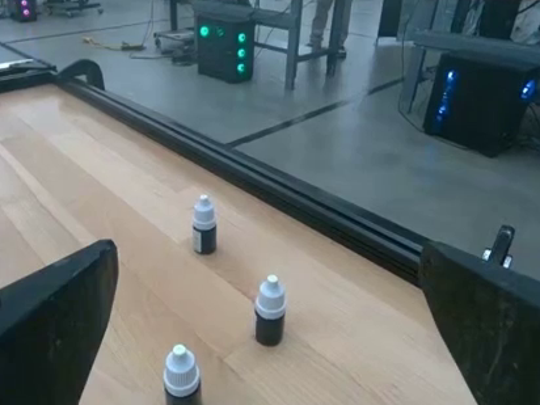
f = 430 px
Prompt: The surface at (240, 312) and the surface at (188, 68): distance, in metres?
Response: 3.00m.

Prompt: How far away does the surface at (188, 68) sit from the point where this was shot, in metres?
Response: 3.03m.

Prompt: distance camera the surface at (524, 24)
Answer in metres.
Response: 1.98m.

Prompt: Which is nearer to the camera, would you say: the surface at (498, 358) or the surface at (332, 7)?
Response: The surface at (498, 358).

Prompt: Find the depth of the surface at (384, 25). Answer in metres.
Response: 3.19m.

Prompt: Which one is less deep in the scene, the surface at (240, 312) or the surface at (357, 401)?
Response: The surface at (357, 401).

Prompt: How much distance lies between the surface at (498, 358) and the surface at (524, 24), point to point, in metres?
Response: 2.33m.

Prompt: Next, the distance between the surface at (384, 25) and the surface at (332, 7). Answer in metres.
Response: 0.52m.

